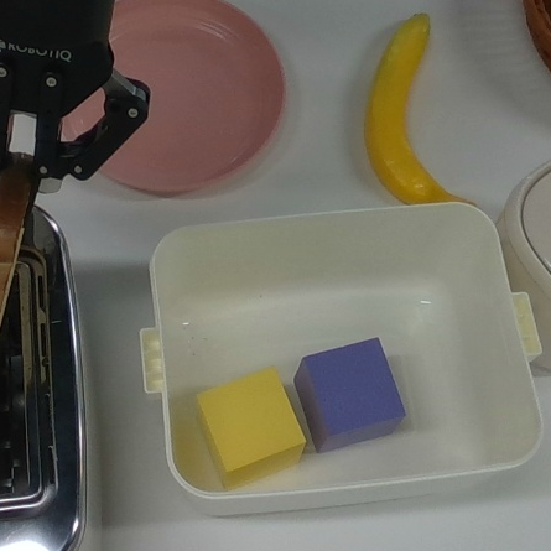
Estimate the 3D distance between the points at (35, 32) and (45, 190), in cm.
11.5
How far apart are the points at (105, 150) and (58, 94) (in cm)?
4.4
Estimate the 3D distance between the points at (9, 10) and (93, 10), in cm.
4.0
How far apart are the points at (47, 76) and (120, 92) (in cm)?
4.1
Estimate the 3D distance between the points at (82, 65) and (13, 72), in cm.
3.6
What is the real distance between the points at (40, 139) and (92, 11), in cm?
8.3
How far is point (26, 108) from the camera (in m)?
0.58
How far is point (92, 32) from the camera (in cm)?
53.9
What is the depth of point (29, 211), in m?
0.61
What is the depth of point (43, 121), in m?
0.57
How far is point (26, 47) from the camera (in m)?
0.53
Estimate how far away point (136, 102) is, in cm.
58.0
